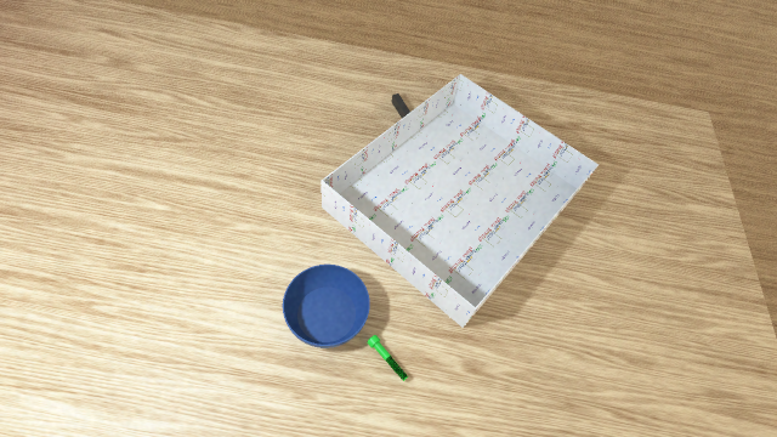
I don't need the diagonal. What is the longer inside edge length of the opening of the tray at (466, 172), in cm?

32.4 centimetres

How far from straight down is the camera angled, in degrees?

33 degrees

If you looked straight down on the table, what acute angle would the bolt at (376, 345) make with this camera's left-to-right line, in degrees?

49 degrees

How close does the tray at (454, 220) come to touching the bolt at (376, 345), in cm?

9.1 centimetres

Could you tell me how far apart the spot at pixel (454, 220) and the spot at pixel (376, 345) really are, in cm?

23.4 centimetres

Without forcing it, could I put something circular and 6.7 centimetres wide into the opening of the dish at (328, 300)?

yep

